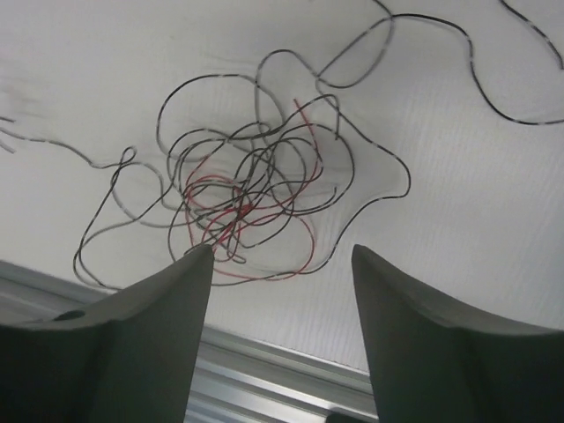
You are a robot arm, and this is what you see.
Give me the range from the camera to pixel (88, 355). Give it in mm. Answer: 58 mm
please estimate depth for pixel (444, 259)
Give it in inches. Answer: 10.1 in
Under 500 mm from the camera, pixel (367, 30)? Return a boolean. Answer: true
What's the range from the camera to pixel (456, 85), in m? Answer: 0.227 m
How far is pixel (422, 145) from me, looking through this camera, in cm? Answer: 23.9 cm
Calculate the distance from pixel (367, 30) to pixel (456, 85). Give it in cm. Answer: 7.0 cm
